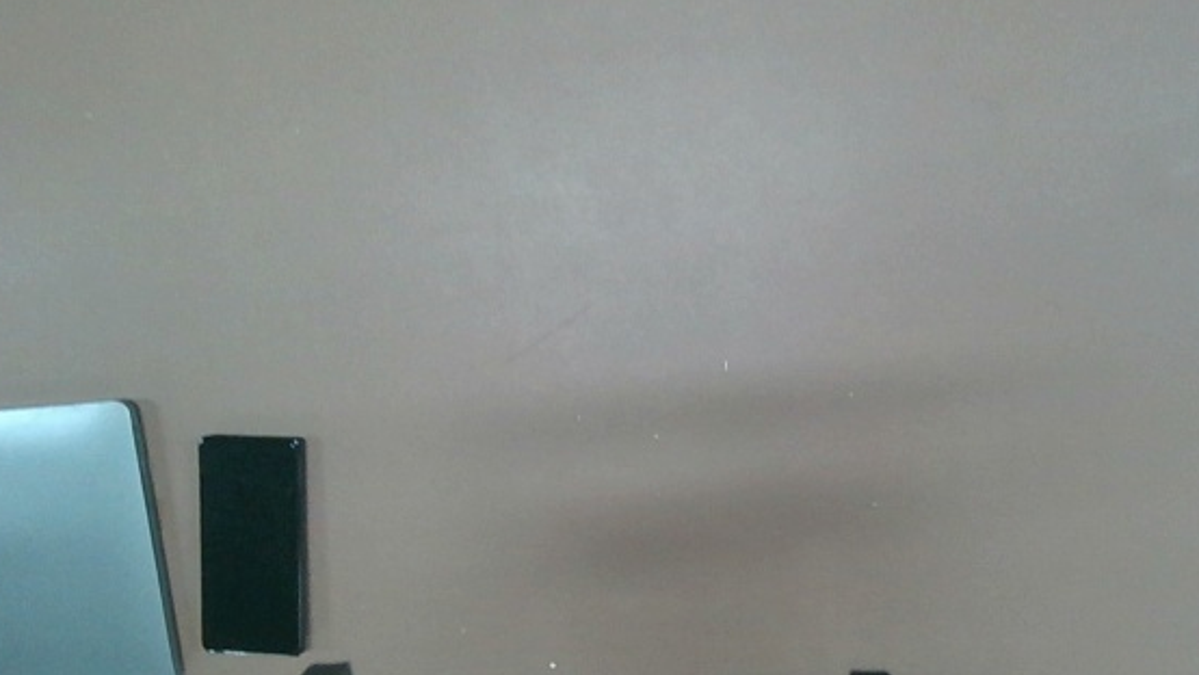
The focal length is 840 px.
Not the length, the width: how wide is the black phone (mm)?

76 millimeters.

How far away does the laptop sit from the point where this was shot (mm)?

581 millimeters.

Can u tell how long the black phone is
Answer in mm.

158 millimeters.

